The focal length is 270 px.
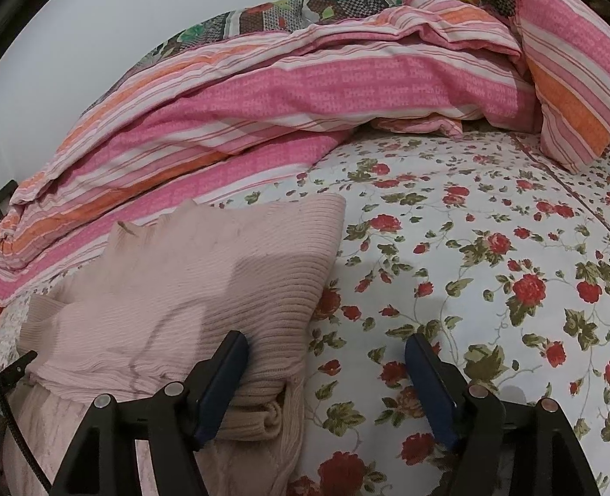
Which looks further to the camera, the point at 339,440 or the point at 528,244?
the point at 528,244

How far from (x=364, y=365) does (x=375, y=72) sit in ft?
0.981

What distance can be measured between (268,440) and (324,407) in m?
0.026

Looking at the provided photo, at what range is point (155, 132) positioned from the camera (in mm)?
303

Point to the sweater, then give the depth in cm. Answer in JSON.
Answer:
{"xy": [182, 302], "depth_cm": 14.6}

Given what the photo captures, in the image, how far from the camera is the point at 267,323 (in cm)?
11.2

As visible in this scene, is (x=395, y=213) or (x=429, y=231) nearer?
(x=429, y=231)

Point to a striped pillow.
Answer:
(578,66)

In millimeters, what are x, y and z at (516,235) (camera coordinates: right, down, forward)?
(133, -11, 132)

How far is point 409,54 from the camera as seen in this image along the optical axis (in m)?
0.236

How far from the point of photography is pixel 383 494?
2.24 inches

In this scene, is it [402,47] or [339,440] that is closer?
[339,440]

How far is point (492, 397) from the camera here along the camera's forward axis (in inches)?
2.22

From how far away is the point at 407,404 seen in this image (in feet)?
0.267

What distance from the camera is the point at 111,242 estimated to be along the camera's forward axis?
270mm

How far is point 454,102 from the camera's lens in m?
0.266

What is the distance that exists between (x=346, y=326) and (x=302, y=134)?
0.271m

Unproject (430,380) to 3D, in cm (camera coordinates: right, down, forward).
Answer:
(4.1, 4.3, 7.3)

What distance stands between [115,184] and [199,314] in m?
0.352

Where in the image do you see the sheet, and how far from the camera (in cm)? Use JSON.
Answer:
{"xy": [496, 275], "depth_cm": 11.4}
